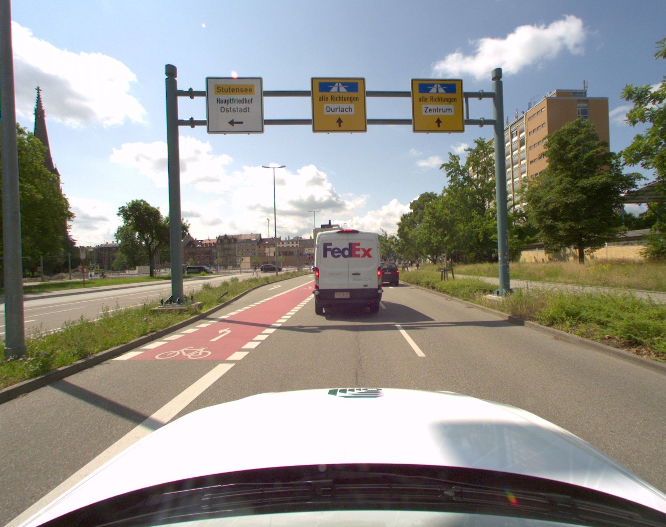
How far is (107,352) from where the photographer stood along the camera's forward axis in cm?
570

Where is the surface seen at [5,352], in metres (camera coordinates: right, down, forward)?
(-5.10, 1.37, 5.44)

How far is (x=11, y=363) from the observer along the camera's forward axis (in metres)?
4.85

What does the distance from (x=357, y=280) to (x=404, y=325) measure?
1922mm

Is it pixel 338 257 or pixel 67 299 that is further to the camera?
pixel 67 299

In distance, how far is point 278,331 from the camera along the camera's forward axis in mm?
7765

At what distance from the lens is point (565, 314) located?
281 inches

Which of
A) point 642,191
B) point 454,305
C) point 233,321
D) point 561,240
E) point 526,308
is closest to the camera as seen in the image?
point 526,308

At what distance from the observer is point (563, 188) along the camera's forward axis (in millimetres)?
22104

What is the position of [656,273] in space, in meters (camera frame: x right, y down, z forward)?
(12.86, 0.40, 12.40)

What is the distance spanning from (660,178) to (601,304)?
2.74m

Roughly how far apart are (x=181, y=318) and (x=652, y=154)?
1030 cm

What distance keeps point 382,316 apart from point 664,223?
2457 cm

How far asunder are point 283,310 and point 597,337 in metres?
8.66

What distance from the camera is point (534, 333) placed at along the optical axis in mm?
6779

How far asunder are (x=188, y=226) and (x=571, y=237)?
159 ft

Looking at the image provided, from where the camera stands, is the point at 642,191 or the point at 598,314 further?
the point at 642,191

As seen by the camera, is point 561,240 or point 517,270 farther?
point 561,240

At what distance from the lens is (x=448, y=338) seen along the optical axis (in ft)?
21.7

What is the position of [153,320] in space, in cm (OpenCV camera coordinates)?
(-439, 139, 835)

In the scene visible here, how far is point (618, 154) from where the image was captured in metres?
4.66

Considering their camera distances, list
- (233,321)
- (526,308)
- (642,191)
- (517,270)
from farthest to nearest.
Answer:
(642,191)
(517,270)
(233,321)
(526,308)

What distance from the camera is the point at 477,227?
35.2 meters
